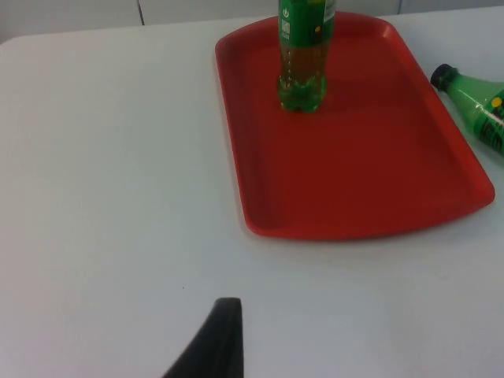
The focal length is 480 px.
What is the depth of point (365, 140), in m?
0.556
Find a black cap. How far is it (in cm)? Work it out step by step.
Pixel: (445, 72)
Opposite edges: (435, 70), (451, 82)
Size in pixels = sqrt((451 - 435)^2 + (82 - 70)^2) = 20 px
True size ≈ 2.4 cm
Depth = focal length * true size / size in pixels = 480 * 2.4 / 20 = 57.6 cm
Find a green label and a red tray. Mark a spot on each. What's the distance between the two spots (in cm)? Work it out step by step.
Green label: at (305, 20), depth ≈ 48.8 cm
Red tray: at (380, 163), depth ≈ 53.3 cm
Gap in the image plane ≈ 16.6 cm
Depth gap = 53.3 - 48.8 = 4.5 cm
Distance = sqrt(gap in the image plane^2 + depth gap^2) = sqrt(16.6^2 + 4.5^2) = 17.2 cm
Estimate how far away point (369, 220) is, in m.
0.483
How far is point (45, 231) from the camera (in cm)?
48.4
